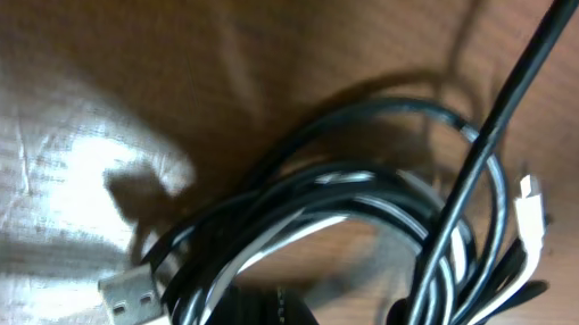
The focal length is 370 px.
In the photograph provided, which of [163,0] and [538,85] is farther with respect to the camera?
[538,85]

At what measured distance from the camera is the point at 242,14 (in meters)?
0.077

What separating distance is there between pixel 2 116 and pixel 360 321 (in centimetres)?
16.5

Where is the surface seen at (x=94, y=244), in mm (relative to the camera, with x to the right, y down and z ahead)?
(-53, 22, 95)

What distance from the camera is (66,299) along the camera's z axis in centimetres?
10.2

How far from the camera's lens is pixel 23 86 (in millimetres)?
68

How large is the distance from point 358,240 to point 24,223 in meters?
0.106

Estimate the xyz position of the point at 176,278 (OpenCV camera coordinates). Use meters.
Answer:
(-0.031, 0.032, 0.099)

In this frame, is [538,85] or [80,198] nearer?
[80,198]

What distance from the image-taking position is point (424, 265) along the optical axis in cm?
10.9

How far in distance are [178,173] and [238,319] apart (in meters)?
0.039

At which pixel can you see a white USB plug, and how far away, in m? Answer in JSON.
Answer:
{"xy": [133, 300], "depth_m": 0.082}

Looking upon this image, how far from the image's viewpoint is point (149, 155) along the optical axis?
3.41 inches

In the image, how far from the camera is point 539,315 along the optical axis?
27.2 centimetres

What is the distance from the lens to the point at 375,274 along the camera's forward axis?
157 millimetres

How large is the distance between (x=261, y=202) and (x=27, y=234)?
59mm

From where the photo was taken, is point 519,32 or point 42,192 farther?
point 519,32

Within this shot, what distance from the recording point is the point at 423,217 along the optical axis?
0.367ft
